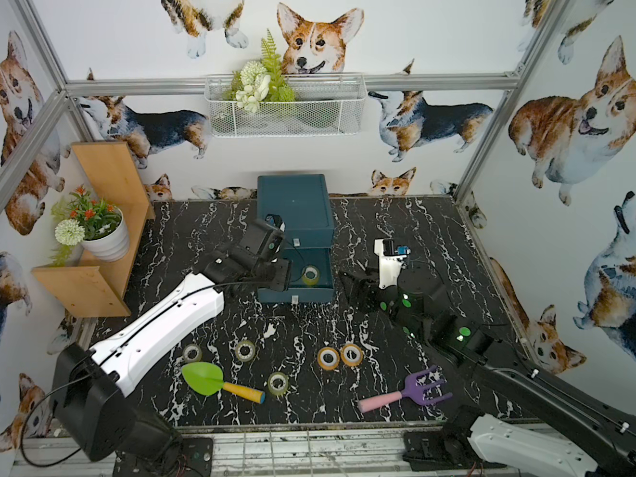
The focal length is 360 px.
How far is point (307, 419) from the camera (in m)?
0.803
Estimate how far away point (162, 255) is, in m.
1.098
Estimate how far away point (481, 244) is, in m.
1.181
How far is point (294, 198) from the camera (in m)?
0.929
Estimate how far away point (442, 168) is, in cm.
120.3
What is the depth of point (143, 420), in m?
0.547
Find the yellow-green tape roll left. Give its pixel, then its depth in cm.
(192, 353), 89.9 cm
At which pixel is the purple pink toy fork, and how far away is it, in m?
(415, 391), 0.839 m
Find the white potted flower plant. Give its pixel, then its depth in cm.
(81, 221), 88.8 cm
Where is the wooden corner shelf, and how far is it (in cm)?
(95, 287), 83.9 cm
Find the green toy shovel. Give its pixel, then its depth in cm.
(206, 378), 84.6 cm
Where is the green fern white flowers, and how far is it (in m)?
(256, 82), 0.806 m
